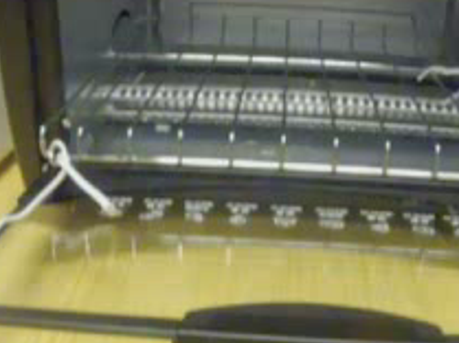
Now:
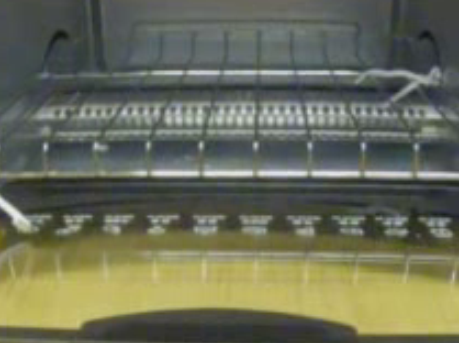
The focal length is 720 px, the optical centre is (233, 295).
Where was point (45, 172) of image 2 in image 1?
[125, 156]
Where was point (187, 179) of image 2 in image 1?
[266, 170]
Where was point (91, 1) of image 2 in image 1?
out of view
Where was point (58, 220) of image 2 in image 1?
[139, 205]
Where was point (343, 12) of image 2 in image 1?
[401, 4]
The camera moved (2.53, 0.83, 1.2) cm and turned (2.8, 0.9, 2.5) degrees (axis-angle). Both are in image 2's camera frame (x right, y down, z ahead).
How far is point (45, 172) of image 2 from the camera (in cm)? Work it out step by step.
Match in image 1: (125, 156)
Lens distortion: too large to triangulate
Depth ≈ 32.5 cm
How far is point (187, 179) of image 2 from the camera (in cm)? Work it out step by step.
Match in image 1: (266, 170)
Lens distortion: too large to triangulate
Depth ≈ 32.4 cm
